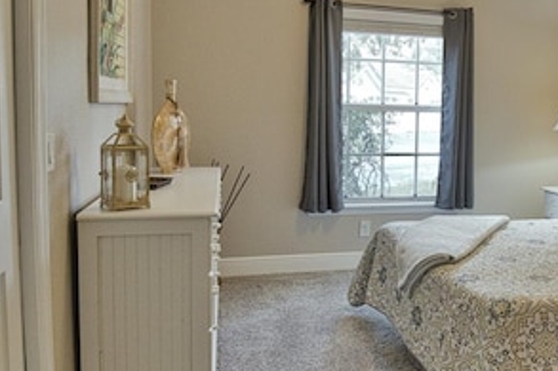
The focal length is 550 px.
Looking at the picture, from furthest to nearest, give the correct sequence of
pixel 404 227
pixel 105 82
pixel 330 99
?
pixel 330 99 → pixel 404 227 → pixel 105 82

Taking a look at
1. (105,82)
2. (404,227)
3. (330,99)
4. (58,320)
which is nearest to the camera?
(58,320)

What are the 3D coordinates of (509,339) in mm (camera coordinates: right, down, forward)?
(800, 534, 1830)

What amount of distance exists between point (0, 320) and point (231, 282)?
8.33 ft

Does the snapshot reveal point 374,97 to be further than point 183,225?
Yes

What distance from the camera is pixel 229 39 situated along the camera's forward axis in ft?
13.1

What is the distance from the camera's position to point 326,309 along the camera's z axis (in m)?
3.52

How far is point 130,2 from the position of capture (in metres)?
3.03

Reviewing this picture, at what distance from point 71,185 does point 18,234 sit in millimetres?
402

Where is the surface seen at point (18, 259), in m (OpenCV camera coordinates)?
(-0.69, 0.19, 1.69)

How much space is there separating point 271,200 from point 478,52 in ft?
6.64

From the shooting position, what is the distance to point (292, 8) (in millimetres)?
3982

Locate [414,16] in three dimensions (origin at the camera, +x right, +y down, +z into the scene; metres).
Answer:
(1.04, -1.31, 4.02)

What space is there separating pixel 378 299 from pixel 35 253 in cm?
192

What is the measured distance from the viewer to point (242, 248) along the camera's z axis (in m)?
4.24

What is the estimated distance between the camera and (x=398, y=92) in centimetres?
426

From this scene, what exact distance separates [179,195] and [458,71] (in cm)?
261

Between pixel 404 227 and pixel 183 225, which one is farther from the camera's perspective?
pixel 404 227

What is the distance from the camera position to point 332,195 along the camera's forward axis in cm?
408

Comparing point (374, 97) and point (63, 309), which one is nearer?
point (63, 309)

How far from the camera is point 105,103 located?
2586 mm

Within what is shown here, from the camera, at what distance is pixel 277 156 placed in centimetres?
414

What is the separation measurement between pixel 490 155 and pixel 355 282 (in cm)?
180
